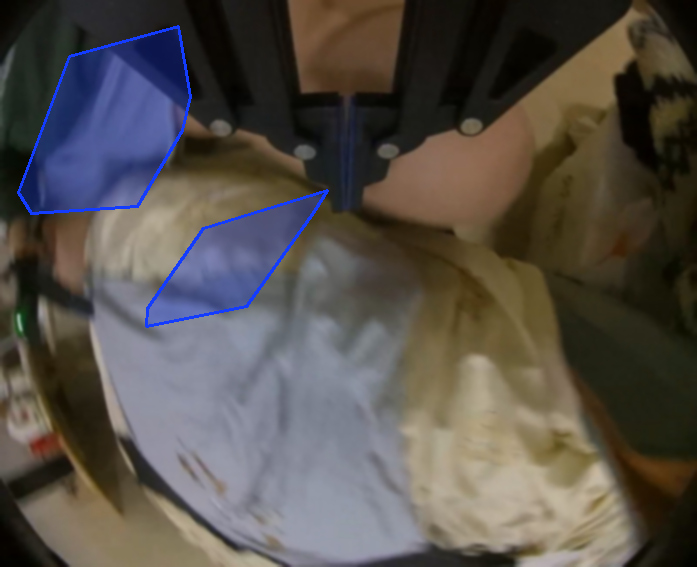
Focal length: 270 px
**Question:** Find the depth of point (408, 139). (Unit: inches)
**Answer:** 3 inches

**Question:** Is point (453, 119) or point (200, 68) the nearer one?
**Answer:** point (200, 68)

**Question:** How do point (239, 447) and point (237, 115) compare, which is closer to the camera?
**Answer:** point (237, 115)

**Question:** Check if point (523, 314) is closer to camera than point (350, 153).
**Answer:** nope

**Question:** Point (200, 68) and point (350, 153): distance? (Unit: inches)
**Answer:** 2 inches

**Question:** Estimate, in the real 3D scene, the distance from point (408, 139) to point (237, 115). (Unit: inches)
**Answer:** 2 inches

